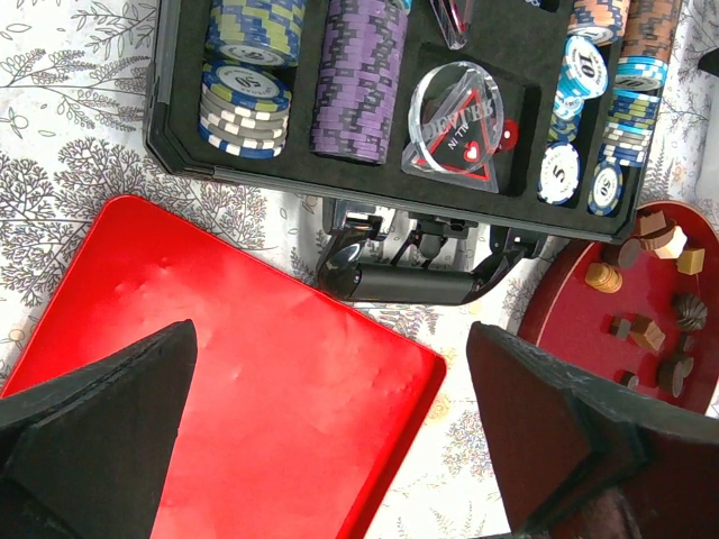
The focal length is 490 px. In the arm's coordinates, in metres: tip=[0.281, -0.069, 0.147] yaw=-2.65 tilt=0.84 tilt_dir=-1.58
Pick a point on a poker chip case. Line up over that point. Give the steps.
Poker chip case: at (517, 38)
Where the gripper would land: (220, 273)
Gap right in the image ≈ 0.158 m
Gap up in the image ≈ 0.131 m
Image right, in the arm's axes = (cos(yaw), sin(yaw)) = (cos(-2.65), sin(-2.65)) = (-0.882, -0.472)
Image up, in the arm's axes = (-sin(yaw), cos(yaw)) = (0.472, -0.882)
Move = gap right × image right + gap up × image up = 0.158 × (-0.882, -0.472) + 0.131 × (0.472, -0.882) = (-0.078, -0.190) m
Target = tip + move = (0.281, -0.069) + (-0.078, -0.190) = (0.203, -0.259) m
Distance to move = √((-0.078)² + (-0.190)²) = 0.205 m
Already lined up (within 0.02 m)? 0.205 ≥ 0.02, so no
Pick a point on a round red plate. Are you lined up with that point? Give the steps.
Round red plate: at (570, 313)
Where the gripper would land: (220, 273)
Gap right in the image ≈ 0.298 m
Gap up in the image ≈ -0.056 m
Image right, in the arm's axes = (cos(yaw), sin(yaw)) = (cos(-2.65), sin(-2.65)) = (-0.882, -0.472)
Image up, in the arm's axes = (-sin(yaw), cos(yaw)) = (0.472, -0.882)
Move = gap right × image right + gap up × image up = 0.298 × (-0.882, -0.472) + (-0.056) × (0.472, -0.882) = (-0.289, -0.091) m
Target = tip + move = (0.281, -0.069) + (-0.289, -0.091) = (-0.008, -0.160) m
Distance to move = √((-0.289)² + (-0.091)²) = 0.303 m
Lined up (within 0.02 m)? 0.303 ≥ 0.02, so no
